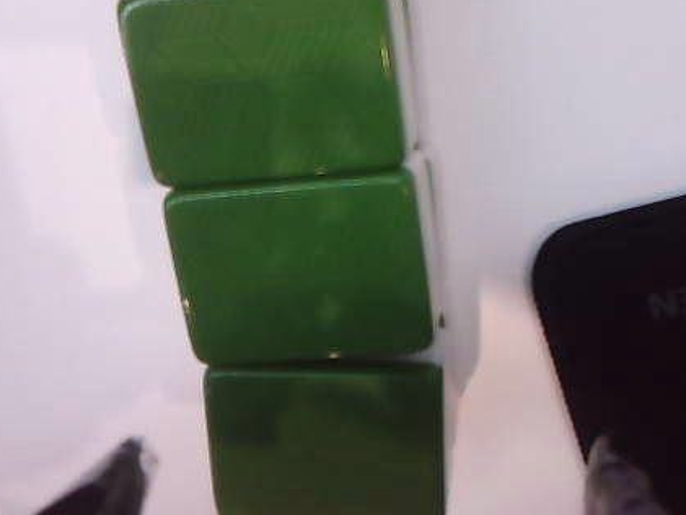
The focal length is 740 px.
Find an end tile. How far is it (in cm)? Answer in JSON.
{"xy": [325, 445], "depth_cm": 13.3}
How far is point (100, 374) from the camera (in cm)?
18.6
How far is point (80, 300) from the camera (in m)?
0.181
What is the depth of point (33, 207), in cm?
17.7
